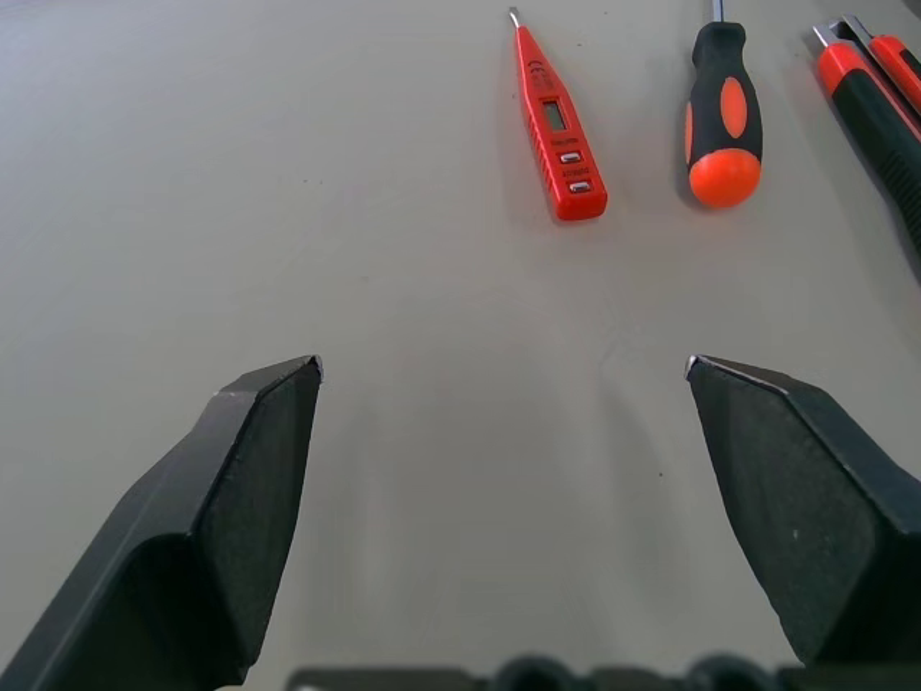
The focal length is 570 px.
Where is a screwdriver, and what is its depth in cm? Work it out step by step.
Position in the image: (724, 114)
Edge pixels: (688, 103), (757, 103)
Size in the image = 757 − 688 = 69 px
Actual size ≈ 2.2 cm
Depth = focal length × actual size ÷ size in the image = 570 × 2.2 ÷ 69 = 18.2 cm
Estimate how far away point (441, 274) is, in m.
0.182
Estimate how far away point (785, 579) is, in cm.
7.4
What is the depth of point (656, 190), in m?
0.192
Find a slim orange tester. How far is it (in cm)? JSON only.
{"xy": [577, 193], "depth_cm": 18.4}
